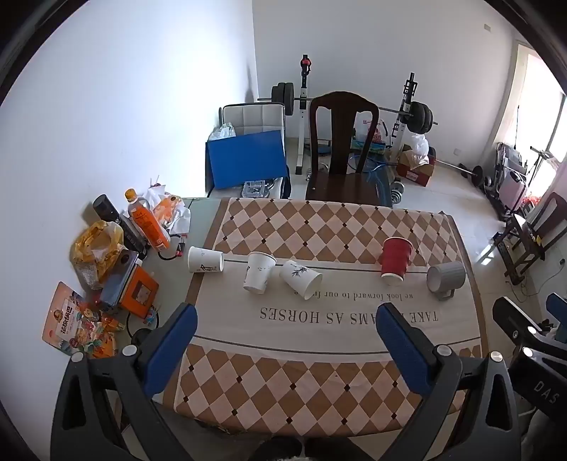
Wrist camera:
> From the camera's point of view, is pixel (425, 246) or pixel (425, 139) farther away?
pixel (425, 139)
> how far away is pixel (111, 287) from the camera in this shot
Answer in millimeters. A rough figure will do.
403
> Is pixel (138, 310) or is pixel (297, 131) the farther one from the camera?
pixel (297, 131)
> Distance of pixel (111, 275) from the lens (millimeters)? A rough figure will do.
424
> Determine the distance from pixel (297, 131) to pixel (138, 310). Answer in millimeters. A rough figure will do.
2334
